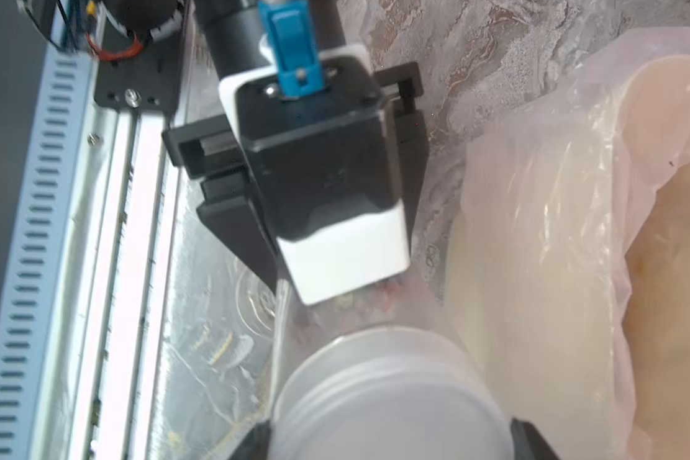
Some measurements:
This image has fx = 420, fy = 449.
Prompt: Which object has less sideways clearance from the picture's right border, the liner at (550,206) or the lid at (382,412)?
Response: The liner

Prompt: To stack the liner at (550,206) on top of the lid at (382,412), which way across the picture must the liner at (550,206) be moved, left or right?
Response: Left

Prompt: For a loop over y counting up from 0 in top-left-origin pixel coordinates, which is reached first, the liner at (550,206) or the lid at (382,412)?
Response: The liner

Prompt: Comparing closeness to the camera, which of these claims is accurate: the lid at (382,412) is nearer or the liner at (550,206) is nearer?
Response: The lid is nearer

